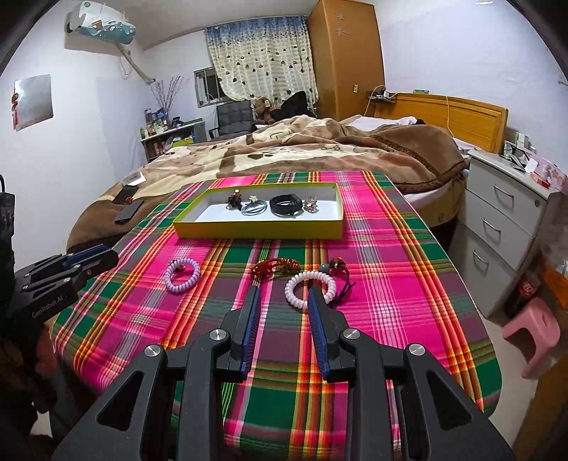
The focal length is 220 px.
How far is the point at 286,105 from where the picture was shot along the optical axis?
2328 mm

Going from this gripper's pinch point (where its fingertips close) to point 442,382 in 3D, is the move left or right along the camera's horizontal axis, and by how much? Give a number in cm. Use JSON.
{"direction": "right", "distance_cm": 5.2}

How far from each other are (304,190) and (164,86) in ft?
9.766

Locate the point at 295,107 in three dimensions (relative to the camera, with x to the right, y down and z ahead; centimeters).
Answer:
(15.7, -158.7, 231.9)

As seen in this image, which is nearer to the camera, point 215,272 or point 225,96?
point 215,272

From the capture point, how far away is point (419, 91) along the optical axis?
1.177 meters

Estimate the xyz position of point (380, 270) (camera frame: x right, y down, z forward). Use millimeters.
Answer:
(122, 40, 251)

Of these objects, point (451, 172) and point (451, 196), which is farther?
point (451, 196)

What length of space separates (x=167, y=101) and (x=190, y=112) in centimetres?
38.7

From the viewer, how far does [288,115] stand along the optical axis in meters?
2.290

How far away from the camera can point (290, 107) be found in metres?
2.314

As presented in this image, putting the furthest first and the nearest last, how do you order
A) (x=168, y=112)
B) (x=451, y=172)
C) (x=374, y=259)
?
(x=168, y=112) → (x=451, y=172) → (x=374, y=259)

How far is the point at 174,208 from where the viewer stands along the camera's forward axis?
1.562ft

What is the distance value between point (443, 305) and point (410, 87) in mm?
1933

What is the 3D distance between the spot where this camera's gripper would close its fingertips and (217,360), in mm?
66

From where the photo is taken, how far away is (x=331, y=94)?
181.6cm

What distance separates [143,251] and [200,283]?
0.166 metres

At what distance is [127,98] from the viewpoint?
5.281ft

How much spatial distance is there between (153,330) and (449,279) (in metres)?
0.364

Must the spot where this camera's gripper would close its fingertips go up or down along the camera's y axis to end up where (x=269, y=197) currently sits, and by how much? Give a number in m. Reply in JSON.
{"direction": "up", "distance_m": 0.120}

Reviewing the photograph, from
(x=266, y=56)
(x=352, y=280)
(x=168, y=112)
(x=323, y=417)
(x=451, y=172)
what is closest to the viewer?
(x=323, y=417)

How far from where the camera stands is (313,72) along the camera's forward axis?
212.9 centimetres

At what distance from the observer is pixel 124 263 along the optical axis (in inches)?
12.22

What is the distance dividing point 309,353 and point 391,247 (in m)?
0.192

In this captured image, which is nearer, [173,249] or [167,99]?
[173,249]

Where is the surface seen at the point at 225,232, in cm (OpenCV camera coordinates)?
(-8.8, -0.9, 33.3)

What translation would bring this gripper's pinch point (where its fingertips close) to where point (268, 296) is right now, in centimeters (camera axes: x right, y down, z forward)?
(-1.7, 2.9, 10.9)
